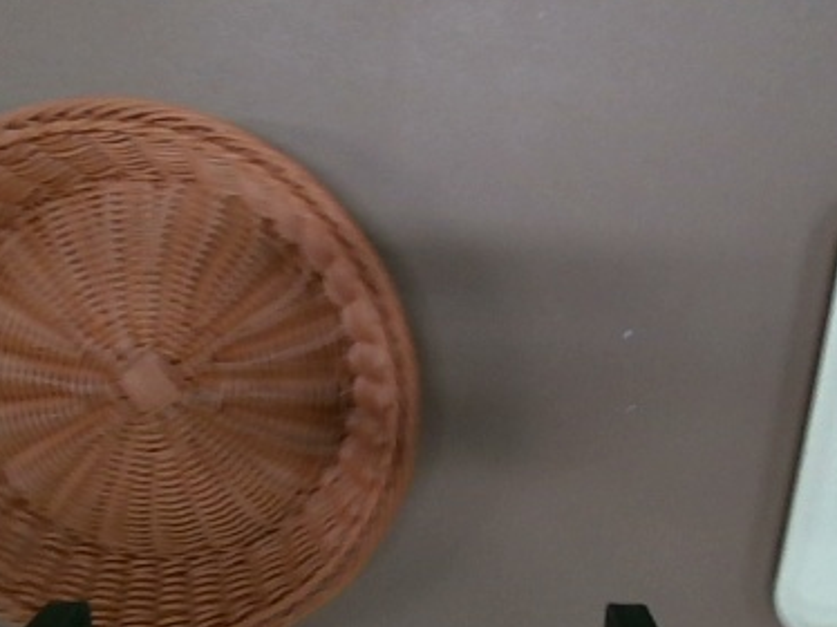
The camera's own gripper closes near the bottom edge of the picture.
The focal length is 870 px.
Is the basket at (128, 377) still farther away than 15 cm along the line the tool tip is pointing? yes
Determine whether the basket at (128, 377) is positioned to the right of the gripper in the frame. no
